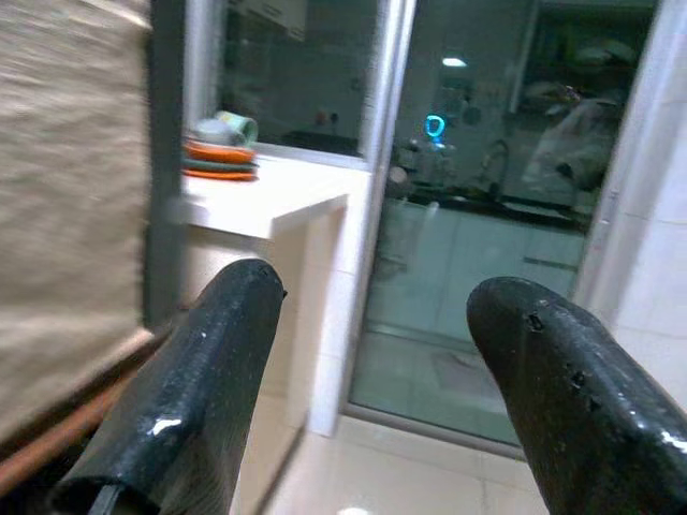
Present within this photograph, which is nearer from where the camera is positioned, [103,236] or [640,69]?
[103,236]

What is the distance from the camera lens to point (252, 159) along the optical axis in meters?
1.023

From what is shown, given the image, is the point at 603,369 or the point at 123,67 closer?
the point at 603,369

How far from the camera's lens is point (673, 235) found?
2.984ft

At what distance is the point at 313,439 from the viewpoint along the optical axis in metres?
1.280

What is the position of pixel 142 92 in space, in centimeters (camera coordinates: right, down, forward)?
(-19.0, -15.2, 40.7)

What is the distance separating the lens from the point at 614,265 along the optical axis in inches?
38.60

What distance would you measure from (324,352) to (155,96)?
896mm

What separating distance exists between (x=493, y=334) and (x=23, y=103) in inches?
13.66

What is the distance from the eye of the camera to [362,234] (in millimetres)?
1132

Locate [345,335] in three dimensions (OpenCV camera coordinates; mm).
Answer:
(7, 227, 1189)

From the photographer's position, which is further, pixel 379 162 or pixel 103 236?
pixel 379 162

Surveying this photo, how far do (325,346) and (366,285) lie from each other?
0.207 metres

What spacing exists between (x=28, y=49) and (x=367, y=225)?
900 mm

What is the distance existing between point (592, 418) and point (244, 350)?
54 mm

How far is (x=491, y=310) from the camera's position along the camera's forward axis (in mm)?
90

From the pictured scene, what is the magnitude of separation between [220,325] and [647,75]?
3.686 ft

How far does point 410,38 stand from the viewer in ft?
3.807

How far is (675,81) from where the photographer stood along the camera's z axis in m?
0.868

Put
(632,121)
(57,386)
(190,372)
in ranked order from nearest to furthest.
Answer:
1. (190,372)
2. (57,386)
3. (632,121)

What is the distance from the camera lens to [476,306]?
0.098 meters

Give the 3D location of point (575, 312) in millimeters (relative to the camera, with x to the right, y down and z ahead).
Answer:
(39, 10, 72)

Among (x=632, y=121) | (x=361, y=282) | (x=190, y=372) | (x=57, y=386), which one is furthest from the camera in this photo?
(x=361, y=282)
